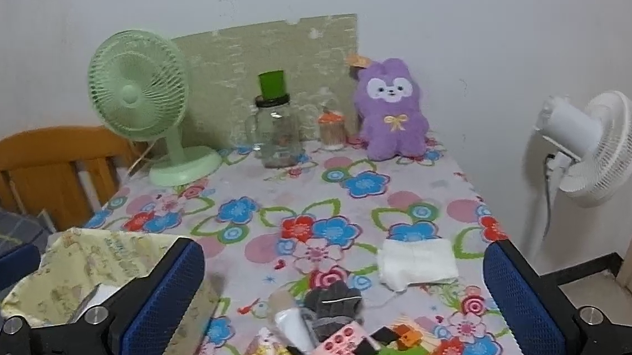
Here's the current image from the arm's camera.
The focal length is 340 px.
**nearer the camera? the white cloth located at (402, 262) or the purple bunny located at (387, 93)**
The white cloth is nearer the lens.

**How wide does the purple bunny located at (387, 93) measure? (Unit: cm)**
Something like 11.9 cm.

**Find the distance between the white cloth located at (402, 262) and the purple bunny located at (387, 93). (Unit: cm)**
Roughly 39.7 cm in a straight line.

